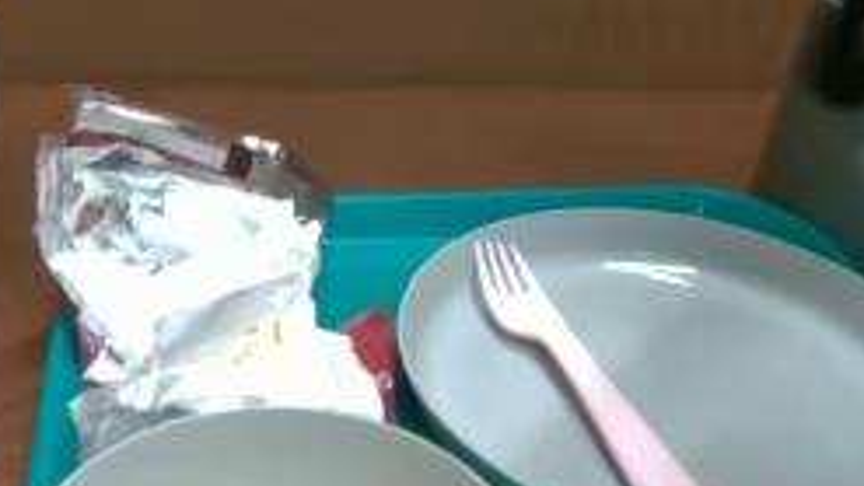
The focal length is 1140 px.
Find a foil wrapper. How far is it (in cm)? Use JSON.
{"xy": [183, 211], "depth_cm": 38.8}
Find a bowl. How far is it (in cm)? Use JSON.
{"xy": [285, 473], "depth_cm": 30.3}
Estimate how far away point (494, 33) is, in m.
0.617
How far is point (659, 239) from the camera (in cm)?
45.5
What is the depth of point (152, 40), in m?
0.614
